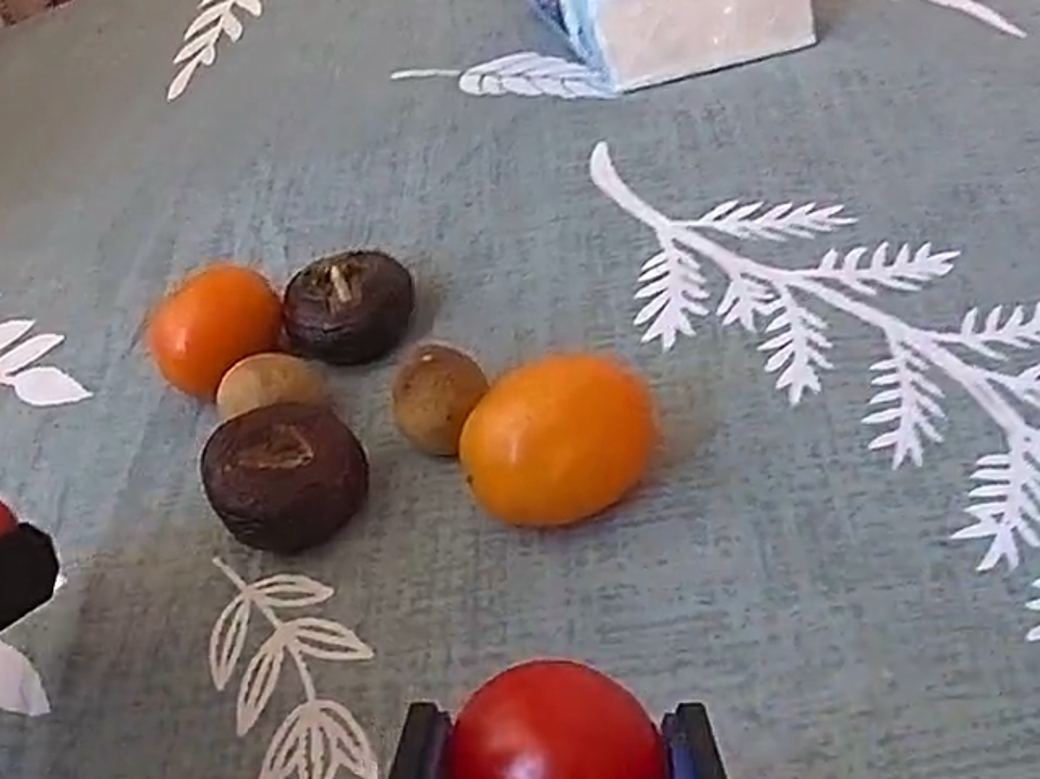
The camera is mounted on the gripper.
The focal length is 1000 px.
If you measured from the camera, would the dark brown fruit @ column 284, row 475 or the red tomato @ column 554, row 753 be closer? red tomato
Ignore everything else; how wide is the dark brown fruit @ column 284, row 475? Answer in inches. 1.5
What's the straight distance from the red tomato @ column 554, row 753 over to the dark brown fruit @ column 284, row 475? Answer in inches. 5.8
